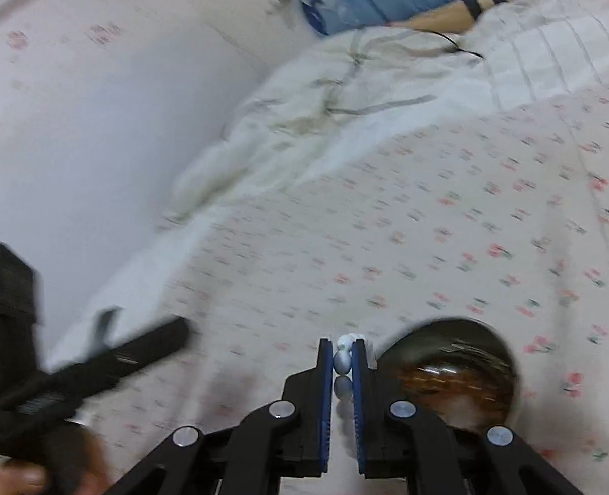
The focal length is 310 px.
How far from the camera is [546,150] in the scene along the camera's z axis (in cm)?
21.3

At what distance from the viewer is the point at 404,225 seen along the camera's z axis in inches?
11.81

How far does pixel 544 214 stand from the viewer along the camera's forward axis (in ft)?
0.626

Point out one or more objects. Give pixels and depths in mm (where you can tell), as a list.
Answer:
- tin (462,375): 146 mm
- wall (63,138)
- white bead bracelet (342,365)

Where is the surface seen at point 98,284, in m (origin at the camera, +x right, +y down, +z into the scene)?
(-0.511, 0.076, 0.639)

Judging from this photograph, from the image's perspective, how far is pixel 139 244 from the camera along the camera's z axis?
2.338 ft

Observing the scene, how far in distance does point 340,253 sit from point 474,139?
0.213 meters

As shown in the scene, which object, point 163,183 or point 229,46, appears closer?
point 163,183

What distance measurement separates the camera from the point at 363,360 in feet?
0.329

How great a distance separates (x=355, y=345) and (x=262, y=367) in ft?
0.726

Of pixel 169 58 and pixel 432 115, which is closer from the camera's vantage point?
pixel 432 115

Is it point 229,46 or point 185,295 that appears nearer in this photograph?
point 185,295

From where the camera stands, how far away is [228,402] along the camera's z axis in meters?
0.307

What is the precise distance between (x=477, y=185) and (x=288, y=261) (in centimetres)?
25.4

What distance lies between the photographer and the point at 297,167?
67.4 cm

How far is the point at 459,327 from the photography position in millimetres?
157

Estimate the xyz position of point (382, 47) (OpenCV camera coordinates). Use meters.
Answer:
(0.184, -0.528, 0.672)

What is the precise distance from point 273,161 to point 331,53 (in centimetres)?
39.3
